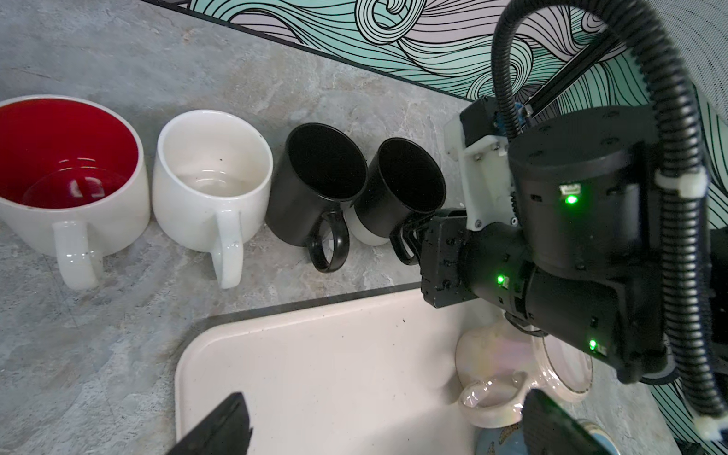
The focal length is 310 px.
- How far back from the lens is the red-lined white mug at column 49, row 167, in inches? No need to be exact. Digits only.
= 10
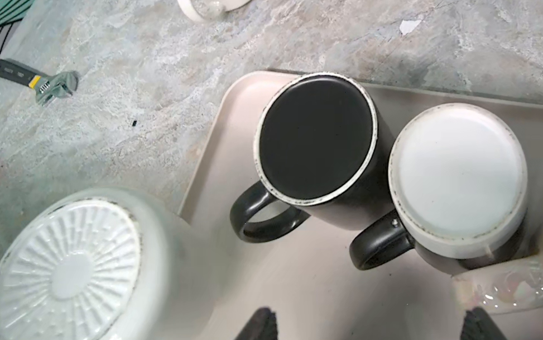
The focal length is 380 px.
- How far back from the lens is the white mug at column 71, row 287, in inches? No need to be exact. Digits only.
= 9
